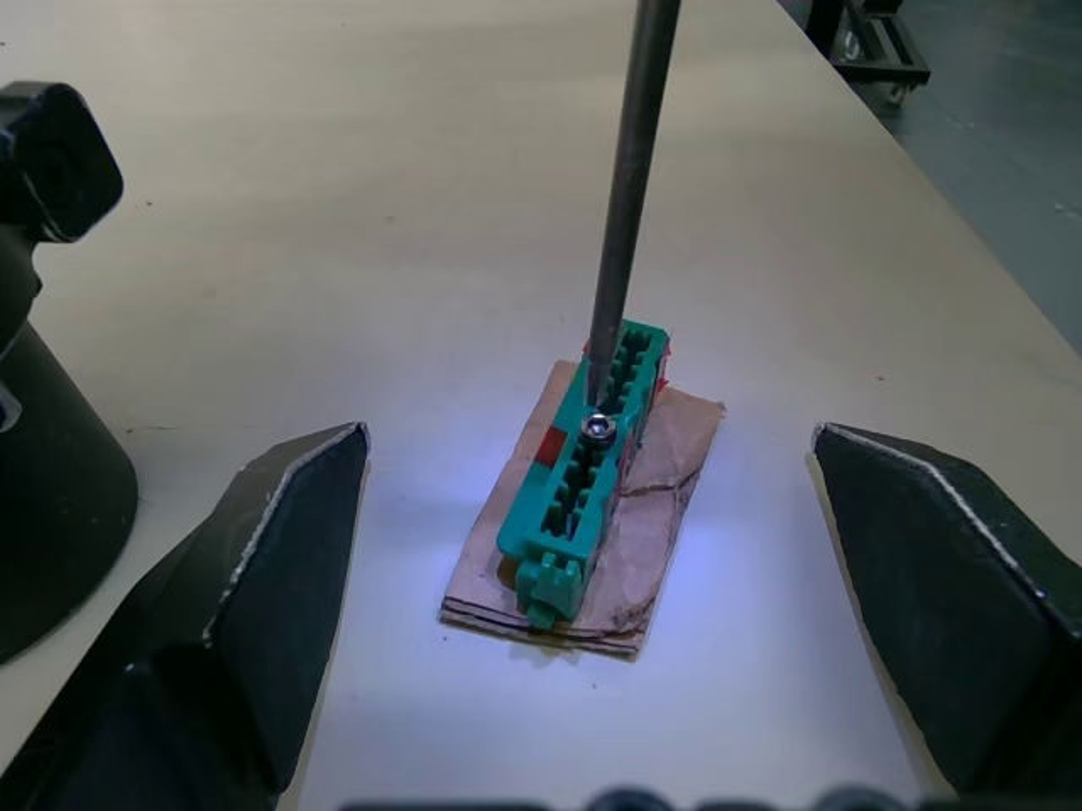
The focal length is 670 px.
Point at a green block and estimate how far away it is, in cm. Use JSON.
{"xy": [553, 527], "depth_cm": 8.6}
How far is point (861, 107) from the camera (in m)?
0.19
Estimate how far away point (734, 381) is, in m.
0.11
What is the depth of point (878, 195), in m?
0.15
